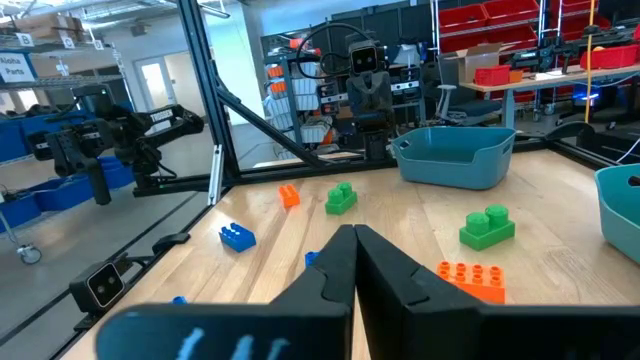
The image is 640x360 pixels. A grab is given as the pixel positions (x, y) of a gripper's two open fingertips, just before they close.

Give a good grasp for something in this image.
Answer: [[454, 240], [525, 231]]

